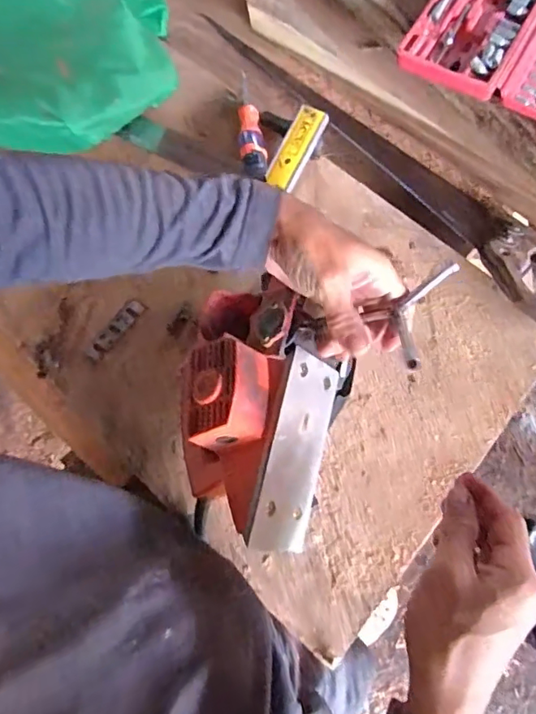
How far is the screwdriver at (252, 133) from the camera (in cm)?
62.5
